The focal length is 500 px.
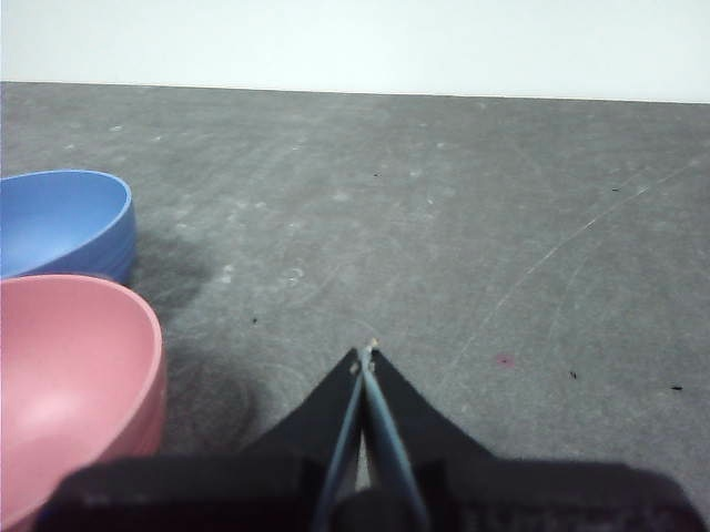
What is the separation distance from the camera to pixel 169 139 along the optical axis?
610mm

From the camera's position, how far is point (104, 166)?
0.546m

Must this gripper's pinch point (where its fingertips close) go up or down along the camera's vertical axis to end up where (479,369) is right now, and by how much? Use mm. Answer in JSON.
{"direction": "down", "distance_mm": 34}

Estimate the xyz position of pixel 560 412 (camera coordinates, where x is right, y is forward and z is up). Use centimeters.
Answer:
(10.1, 25.8, -7.6)

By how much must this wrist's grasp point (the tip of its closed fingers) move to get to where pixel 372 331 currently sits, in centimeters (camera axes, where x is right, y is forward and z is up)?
(0.5, 18.0, -1.7)

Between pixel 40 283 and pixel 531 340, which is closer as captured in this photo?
pixel 40 283

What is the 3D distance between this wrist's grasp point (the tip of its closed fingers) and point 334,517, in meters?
0.066

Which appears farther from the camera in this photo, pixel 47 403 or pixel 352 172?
pixel 352 172

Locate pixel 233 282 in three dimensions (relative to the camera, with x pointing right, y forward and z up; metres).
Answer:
(-0.095, 0.363, -0.013)

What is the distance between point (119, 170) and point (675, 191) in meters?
0.548

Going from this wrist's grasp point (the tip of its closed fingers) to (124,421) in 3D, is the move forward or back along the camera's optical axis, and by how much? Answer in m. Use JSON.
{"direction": "forward", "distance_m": 0.033}

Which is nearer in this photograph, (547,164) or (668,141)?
(547,164)

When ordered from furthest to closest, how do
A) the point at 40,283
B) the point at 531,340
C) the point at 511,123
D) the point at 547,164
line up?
the point at 511,123
the point at 547,164
the point at 531,340
the point at 40,283

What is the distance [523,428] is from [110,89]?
831 mm

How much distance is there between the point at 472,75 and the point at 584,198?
342 millimetres

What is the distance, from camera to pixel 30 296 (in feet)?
0.811

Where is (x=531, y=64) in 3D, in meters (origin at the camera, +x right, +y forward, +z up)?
(0.230, 0.689, 0.274)

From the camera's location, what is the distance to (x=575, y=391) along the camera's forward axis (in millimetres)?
269

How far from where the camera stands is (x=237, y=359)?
0.979 ft

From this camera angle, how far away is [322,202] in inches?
18.19

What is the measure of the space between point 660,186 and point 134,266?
45.8cm

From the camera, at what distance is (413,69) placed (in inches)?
28.55

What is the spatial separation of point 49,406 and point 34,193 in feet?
0.569

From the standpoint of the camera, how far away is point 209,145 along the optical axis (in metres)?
0.588

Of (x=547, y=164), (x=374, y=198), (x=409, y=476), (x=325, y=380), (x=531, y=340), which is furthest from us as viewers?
(x=547, y=164)

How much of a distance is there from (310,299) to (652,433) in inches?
8.32

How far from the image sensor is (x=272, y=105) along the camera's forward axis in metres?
0.713
